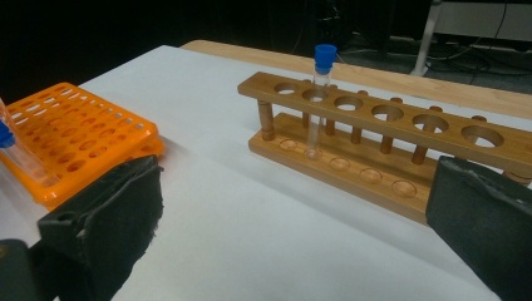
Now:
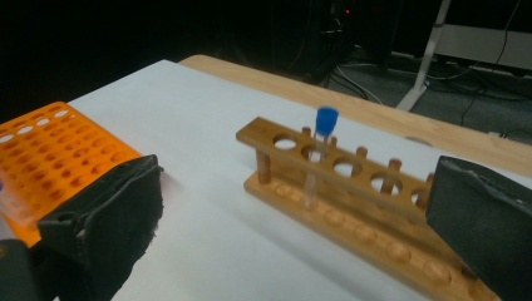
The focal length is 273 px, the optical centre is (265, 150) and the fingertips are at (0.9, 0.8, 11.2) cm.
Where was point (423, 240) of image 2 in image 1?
[428, 177]
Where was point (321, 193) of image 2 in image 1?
[325, 144]
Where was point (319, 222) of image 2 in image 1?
[324, 169]
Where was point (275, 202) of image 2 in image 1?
[280, 156]
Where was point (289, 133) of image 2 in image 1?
[289, 82]
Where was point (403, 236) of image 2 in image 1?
[408, 175]
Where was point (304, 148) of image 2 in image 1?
[305, 92]
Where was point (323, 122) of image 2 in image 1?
[321, 55]
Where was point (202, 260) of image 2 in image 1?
[210, 212]
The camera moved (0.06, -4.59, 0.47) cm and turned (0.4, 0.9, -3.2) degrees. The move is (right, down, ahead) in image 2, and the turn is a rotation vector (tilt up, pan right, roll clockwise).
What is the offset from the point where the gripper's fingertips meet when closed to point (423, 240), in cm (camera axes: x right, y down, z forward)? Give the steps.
Match in image 1: (428, 177)
Lens distortion: small
Without the rotation = (428, 177) rotated by (-0.4, -0.9, 3.2) degrees = (421, 188)
Parallax in y = 188 - 240 = -52 px
Pixels from centre = 188 - 150 = 38 px
Depth = (focal length * move down - pixels from centre * move ahead) / parallax = (273 * (-4.59) - 38 * 0.47) / (-52) = (-1253.07 - 17.86) / (-52) = -1270.93 / (-52) = 24.4 cm
Right of the camera ~ 14.3 cm
Down from the camera ~ 8.1 cm
Offset = (right, down, depth) - fingertips = (14.3, 8.1, 24.4) - (0.9, 0.8, 11.2) = (13.4, 7.3, 13.2) cm
Between the fingers? no
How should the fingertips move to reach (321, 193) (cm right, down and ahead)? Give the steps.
Match in image 1: (325, 144)
Lens distortion: small
Without the rotation = (325, 144) rotated by (-0.4, -0.9, 3.2) degrees = (321, 149)
Parallax in y = 149 - 193 = -44 px
Pixels from centre = 149 - 150 = -1 px
Depth = (focal length * move down - pixels from centre * move ahead) / parallax = (273 * (-4.59) - (-1) * 0.47) / (-44) = (-1253.07 - (-0.47)) / (-44) = -1252.6 / (-44) = 28.5 cm
Right of the camera = (x - centre x) * depth / focal length = (321 - 265) * 28.5 / 273 = 5.8 cm
Down from the camera = (y - centre y) * depth / focal length = (193 - 150) * 28.5 / 273 = 4.5 cm
Offset = (right, down, depth) - fingertips = (5.8, 4.5, 28.5) - (0.9, 0.8, 11.2) = (4.9, 3.7, 17.3) cm
Between the fingers? no
